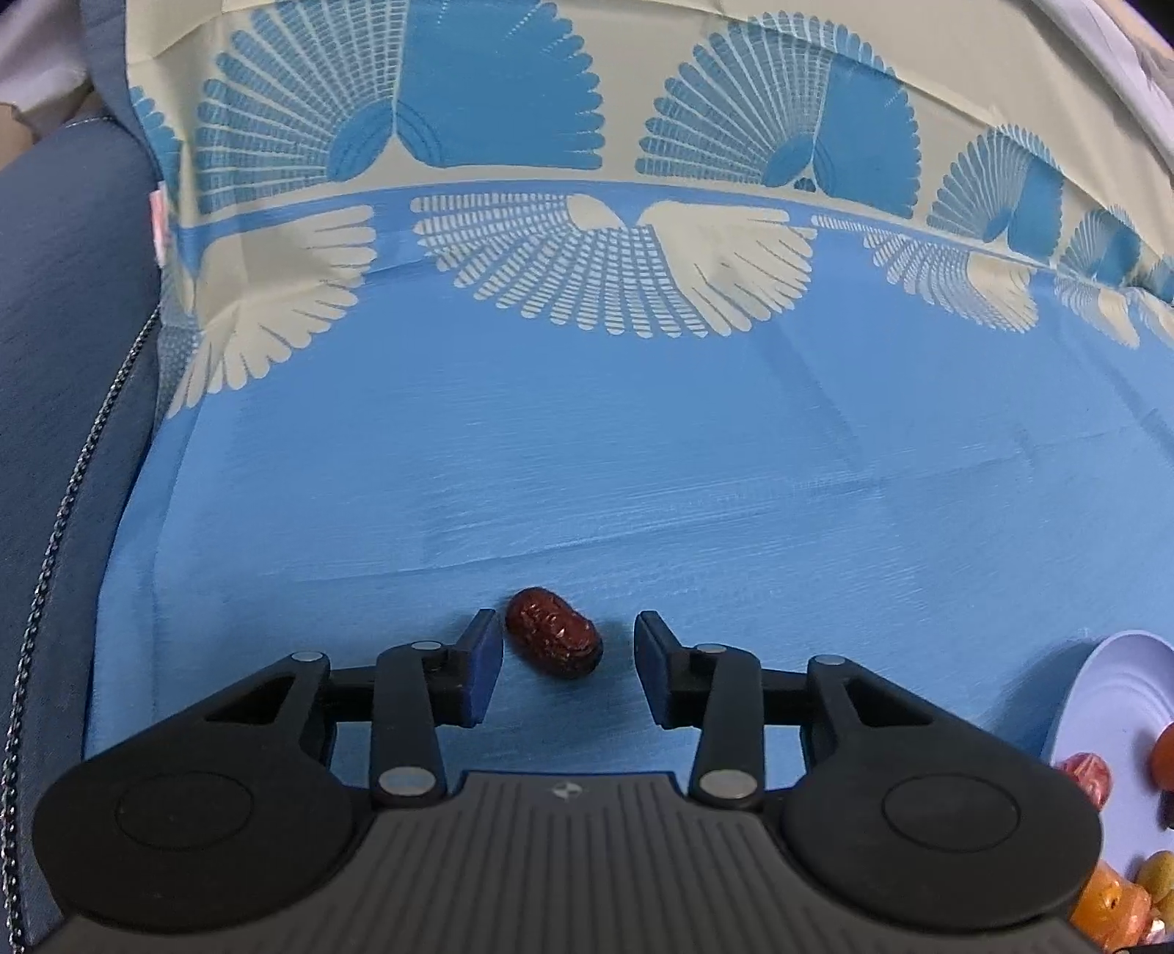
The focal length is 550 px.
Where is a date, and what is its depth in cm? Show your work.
Location: (554, 641)
Edges: (509, 602), (594, 669)
Size in pixels = sqrt((594 - 509)^2 + (669 - 602)^2) = 108 px
True size ≈ 3.5 cm
Distance = focal length * true size / size in pixels = 550 * 3.5 / 108 = 17.8 cm
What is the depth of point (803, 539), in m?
0.211
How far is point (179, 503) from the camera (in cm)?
20.0
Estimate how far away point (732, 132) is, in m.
0.324
